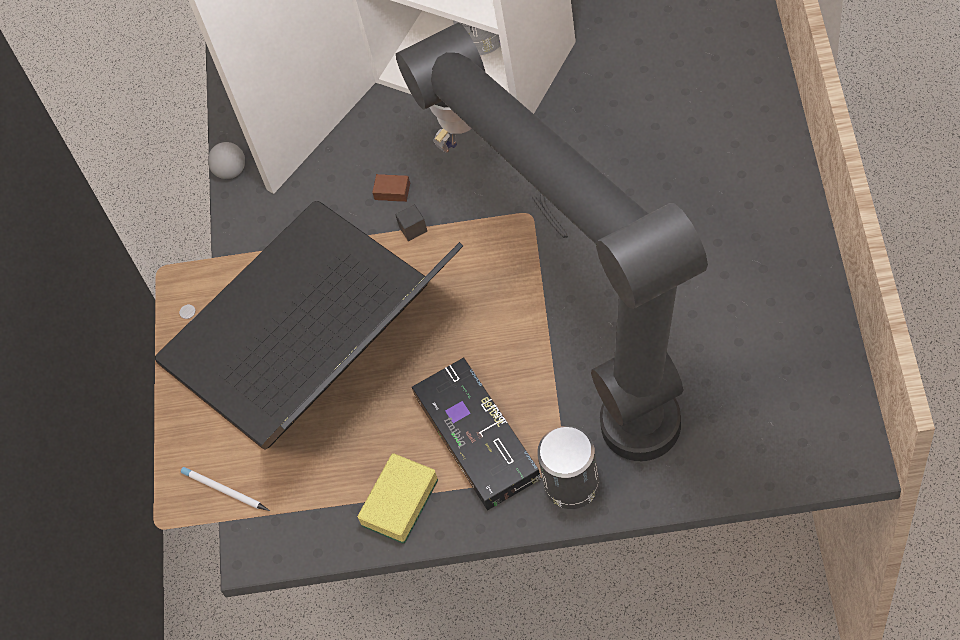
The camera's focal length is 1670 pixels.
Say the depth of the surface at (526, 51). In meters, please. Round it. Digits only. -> 2.4
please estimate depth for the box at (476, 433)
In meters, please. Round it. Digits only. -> 2.3
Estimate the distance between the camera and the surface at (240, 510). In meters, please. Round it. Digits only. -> 2.3
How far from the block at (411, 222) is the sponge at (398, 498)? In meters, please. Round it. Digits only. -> 0.4
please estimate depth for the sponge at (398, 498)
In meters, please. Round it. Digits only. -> 2.2
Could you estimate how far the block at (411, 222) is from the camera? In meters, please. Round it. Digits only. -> 2.5
